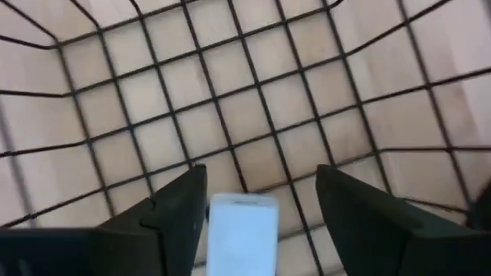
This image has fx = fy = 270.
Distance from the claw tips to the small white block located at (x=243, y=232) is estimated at 0.030 meters.
